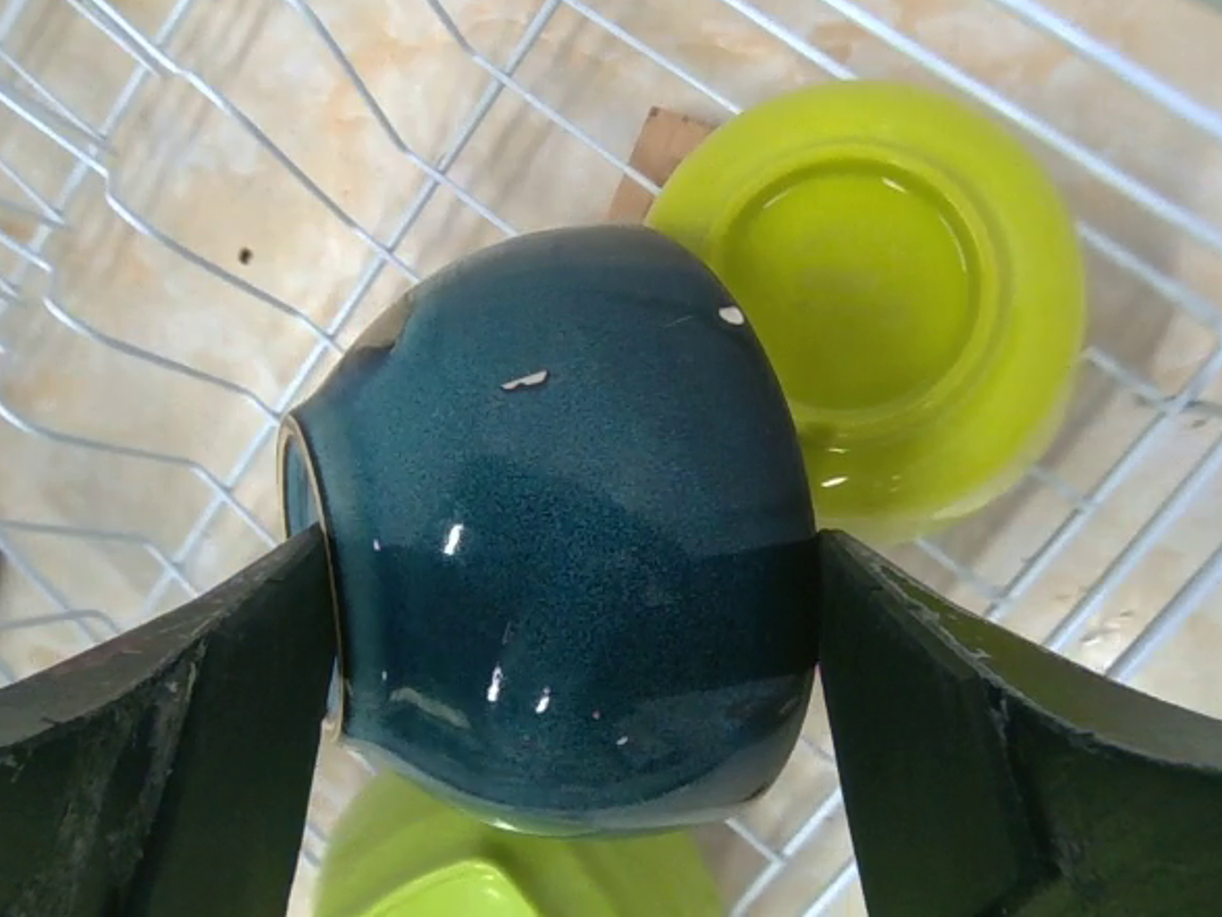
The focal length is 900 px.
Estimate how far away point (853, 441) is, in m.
0.179
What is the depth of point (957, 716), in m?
0.089
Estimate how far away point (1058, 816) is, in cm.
6.9
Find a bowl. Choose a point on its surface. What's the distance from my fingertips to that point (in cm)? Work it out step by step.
Where the fingertips would meet: at (581, 548), depth ≈ 14.9 cm
Bowl: at (547, 475), depth ≈ 13.0 cm
Ahead = object depth − fingertip depth = 13.0 − 14.9 = -1.9 cm
Right of the fingertips ≈ -0.4 cm
Down from the fingertips ≈ -1.3 cm
Straight-line distance = √(ahead² + right² + down²) = √((-1.9)² + (-0.4)² + (-1.3)²) = 2.3 cm
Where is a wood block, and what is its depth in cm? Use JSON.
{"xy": [674, 127], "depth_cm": 25.1}
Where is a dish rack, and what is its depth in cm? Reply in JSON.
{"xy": [38, 315], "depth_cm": 33.0}
